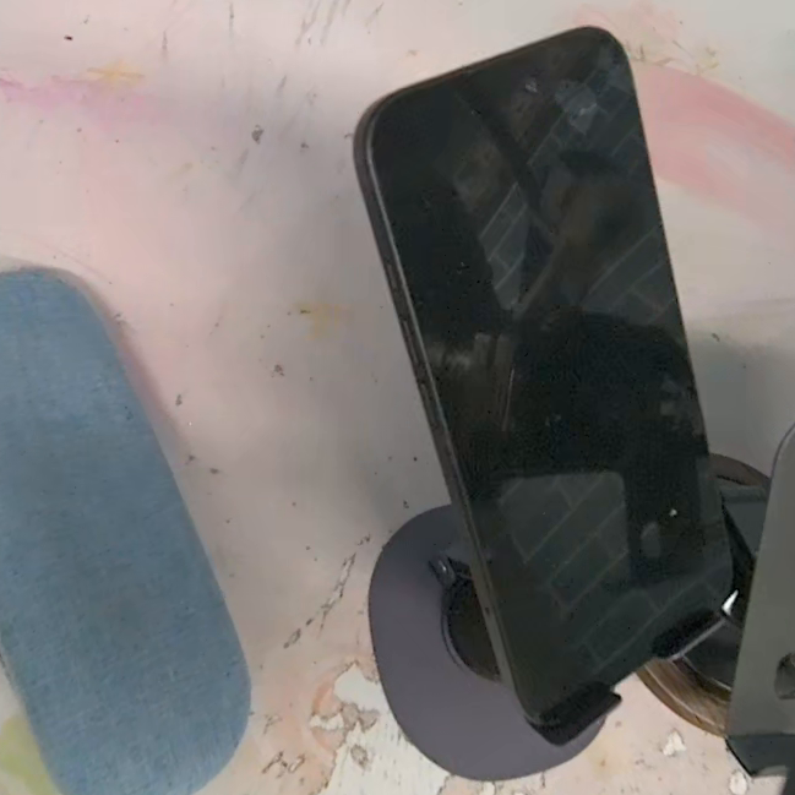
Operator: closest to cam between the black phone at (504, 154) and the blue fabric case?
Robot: the black phone
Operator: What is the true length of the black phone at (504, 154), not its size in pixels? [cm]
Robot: 14.4 centimetres
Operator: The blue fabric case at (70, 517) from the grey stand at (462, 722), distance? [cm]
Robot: 13.6 centimetres
